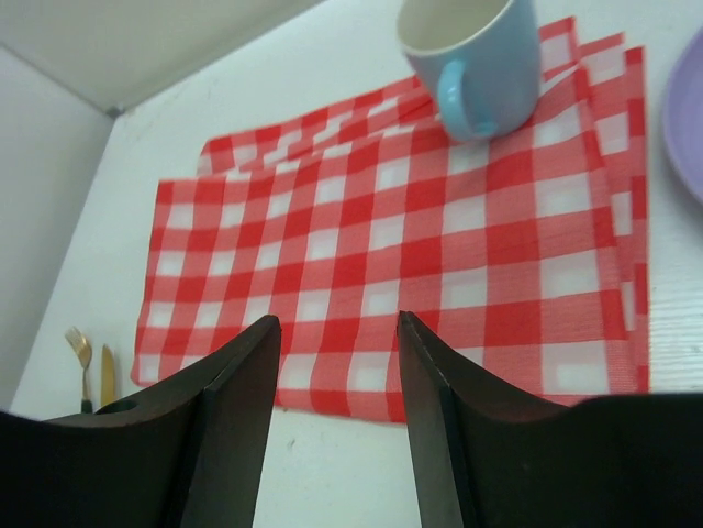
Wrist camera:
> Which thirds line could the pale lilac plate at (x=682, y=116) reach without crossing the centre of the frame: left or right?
right
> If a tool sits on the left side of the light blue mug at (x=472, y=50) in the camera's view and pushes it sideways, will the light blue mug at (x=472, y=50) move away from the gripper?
yes
